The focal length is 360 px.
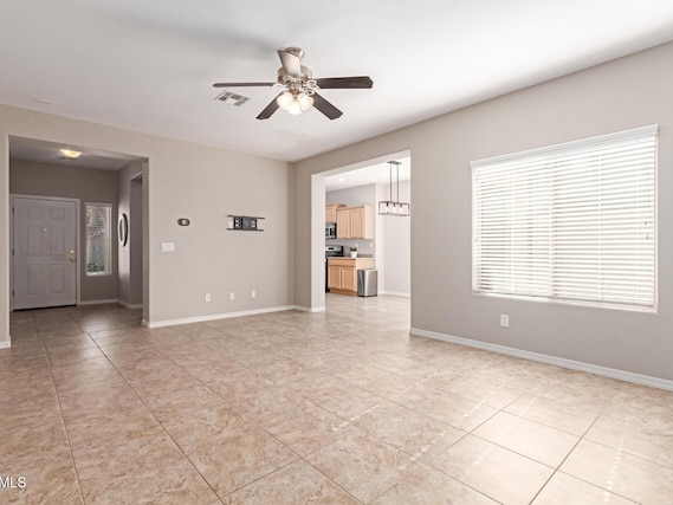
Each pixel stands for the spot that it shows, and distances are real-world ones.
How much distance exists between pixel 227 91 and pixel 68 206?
556cm

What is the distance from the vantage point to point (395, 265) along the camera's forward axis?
375 inches

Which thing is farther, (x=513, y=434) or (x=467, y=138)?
(x=467, y=138)

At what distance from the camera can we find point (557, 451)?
7.03 feet

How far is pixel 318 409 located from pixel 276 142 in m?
4.27

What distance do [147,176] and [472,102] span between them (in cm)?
449

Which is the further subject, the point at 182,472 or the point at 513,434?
the point at 513,434

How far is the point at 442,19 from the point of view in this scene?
106 inches

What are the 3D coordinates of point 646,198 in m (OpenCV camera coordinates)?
(2.61, -0.46, 3.20)

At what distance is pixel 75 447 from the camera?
2.05m

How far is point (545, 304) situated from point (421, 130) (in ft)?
8.35

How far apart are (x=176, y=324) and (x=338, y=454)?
4.17 m

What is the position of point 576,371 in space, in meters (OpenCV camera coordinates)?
(2.22, 1.11, 3.49)

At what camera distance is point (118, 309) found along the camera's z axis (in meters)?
6.85

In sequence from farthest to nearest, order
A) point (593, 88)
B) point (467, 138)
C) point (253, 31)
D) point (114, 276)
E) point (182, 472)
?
1. point (114, 276)
2. point (467, 138)
3. point (593, 88)
4. point (253, 31)
5. point (182, 472)

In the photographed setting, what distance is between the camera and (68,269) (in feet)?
23.7

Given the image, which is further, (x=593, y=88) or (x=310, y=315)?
(x=310, y=315)

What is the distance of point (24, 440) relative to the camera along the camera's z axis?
2115mm

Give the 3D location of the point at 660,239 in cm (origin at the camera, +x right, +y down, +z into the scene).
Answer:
(265, -11, 311)

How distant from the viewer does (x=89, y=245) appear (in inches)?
296

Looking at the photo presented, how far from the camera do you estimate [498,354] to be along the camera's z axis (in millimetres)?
4048

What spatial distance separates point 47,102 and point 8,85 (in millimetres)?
426

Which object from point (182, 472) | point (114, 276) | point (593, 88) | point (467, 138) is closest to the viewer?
point (182, 472)
